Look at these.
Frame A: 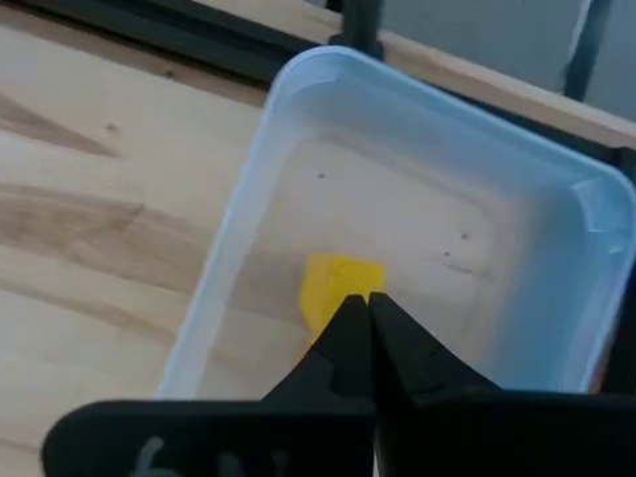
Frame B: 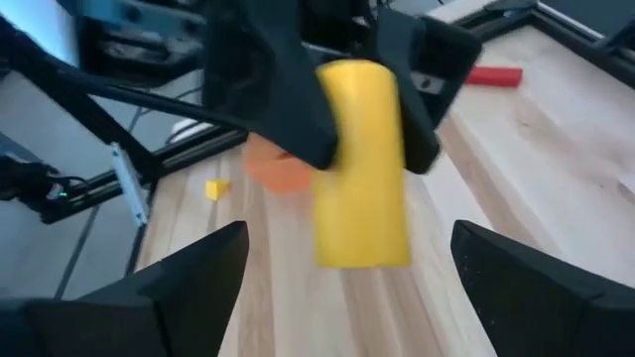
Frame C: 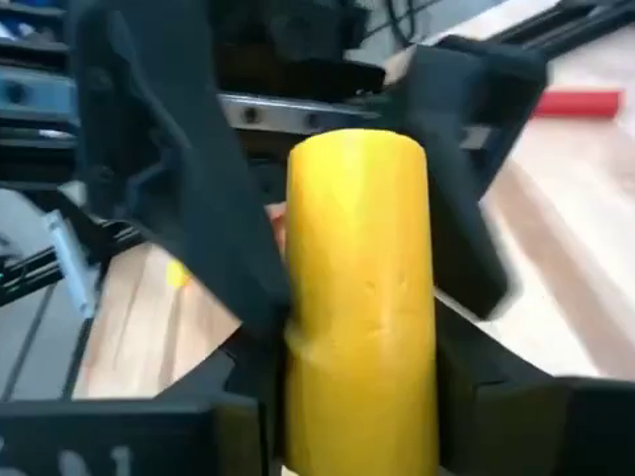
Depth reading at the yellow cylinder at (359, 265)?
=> The yellow cylinder at (359, 265) sits about 2.9 inches away.
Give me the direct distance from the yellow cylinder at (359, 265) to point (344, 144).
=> Looks like 0.9 inches.
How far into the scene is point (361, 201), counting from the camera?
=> I'd estimate 3.0 inches.
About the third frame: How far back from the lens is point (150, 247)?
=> Somewhere near 23.9 inches.
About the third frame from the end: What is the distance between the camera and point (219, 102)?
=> About 7.4 inches.
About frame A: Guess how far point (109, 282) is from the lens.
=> Estimated at 7.2 inches.
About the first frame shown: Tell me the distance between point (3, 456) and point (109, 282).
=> Roughly 3.3 inches.
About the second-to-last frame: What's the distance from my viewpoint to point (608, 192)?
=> Roughly 12.7 inches.
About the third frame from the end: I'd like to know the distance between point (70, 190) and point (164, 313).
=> About 2.6 inches.
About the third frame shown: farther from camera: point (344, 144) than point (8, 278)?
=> Nope.
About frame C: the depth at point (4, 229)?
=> Roughly 114.1 inches from the viewpoint.
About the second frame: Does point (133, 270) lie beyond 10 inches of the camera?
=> Yep.
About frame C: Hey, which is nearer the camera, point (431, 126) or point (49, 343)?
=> The closer one is point (431, 126).
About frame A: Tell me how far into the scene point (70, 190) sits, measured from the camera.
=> I'd say 7.1 inches.
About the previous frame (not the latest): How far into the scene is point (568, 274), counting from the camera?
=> 2.6 inches, roughly.
